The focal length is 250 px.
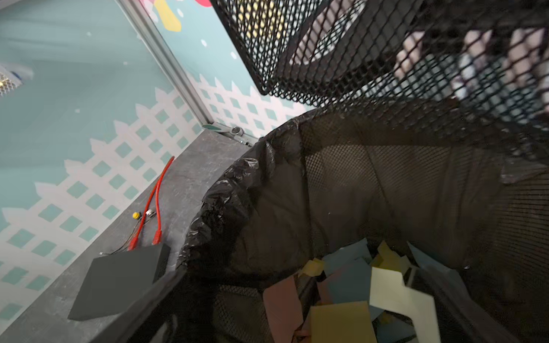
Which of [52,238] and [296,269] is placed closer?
[296,269]

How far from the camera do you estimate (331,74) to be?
0.457 ft

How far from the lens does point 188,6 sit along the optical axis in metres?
0.46

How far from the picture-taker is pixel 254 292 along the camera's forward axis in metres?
0.25

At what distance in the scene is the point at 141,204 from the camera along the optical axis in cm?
66.2

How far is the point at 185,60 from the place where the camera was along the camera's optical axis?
61.6 cm

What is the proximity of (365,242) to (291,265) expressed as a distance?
0.14m

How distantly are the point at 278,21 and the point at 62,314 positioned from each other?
2.173ft

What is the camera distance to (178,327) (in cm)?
9.9

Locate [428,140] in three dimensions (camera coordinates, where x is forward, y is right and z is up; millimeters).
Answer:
(206, 137, 26)

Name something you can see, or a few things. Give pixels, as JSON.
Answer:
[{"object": "pale yellow sticky note", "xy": [401, 297]}]

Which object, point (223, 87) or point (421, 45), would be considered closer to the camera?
point (421, 45)

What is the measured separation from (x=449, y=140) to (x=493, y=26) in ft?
0.36

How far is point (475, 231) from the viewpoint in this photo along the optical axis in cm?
22.0

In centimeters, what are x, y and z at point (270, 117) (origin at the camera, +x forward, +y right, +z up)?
(57.0, -0.6, 11.8)

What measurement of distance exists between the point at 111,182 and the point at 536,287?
0.78 meters

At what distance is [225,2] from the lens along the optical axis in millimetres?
134
